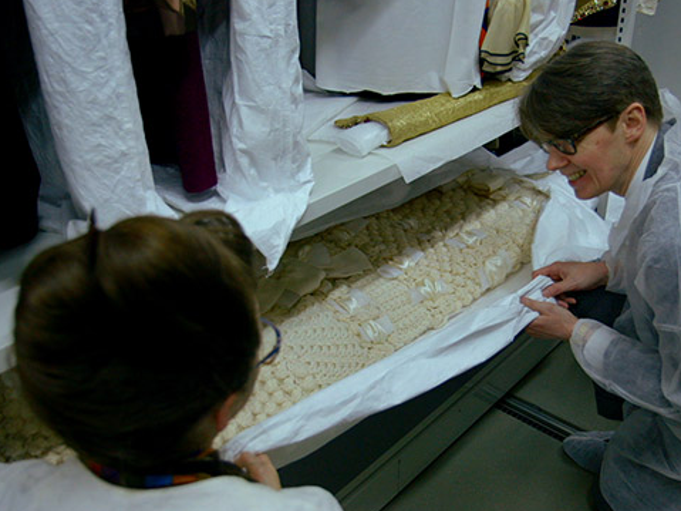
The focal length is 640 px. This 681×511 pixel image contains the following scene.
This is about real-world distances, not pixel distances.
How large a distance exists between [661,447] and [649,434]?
0.03 metres

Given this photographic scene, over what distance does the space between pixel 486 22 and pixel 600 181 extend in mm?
437

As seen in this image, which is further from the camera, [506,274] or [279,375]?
[506,274]

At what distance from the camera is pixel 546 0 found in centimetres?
126

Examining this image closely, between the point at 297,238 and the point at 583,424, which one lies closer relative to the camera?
the point at 297,238

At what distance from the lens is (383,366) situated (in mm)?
1022

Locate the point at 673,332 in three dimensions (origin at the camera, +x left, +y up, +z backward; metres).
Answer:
(-0.52, -0.12, -0.96)

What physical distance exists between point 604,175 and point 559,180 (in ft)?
1.90

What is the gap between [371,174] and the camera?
106 centimetres

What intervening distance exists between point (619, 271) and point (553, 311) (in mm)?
155

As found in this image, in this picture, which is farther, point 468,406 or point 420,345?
point 468,406

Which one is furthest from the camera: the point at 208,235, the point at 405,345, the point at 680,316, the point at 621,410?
the point at 621,410

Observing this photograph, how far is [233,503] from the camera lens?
55 centimetres

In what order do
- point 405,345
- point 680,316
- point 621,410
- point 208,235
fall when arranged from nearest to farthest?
point 208,235 < point 680,316 < point 405,345 < point 621,410

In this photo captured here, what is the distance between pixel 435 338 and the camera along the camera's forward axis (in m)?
1.08

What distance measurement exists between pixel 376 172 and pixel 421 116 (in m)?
0.20

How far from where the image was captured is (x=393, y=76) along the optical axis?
1.27 metres

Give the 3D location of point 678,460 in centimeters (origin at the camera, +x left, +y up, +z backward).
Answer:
(-63, -38, -114)

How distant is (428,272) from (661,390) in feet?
1.62

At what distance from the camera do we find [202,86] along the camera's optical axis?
0.86 metres

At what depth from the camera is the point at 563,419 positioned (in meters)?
1.54

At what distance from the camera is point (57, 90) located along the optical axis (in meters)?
0.73

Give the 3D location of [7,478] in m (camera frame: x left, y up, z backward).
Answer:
(0.30, -0.20, -0.61)
